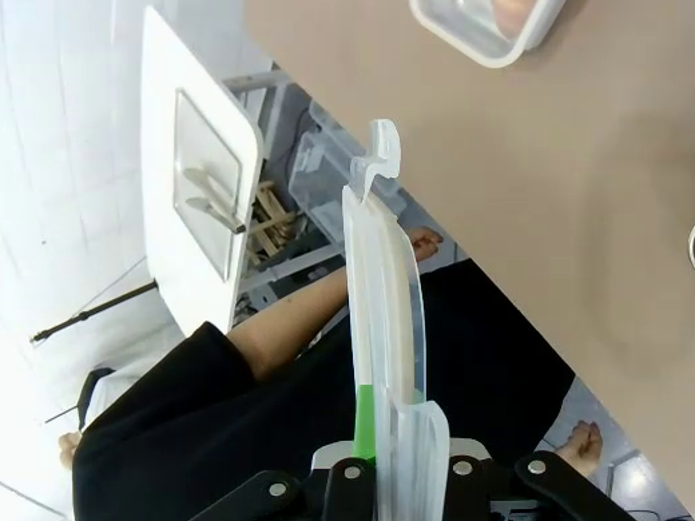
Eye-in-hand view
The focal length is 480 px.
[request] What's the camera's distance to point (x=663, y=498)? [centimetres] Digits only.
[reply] 137.3
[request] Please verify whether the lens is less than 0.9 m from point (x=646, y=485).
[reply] No.
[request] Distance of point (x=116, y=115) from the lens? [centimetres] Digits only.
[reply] 163.2
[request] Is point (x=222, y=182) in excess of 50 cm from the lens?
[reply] Yes.
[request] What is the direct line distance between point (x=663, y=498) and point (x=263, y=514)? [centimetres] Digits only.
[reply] 193.8
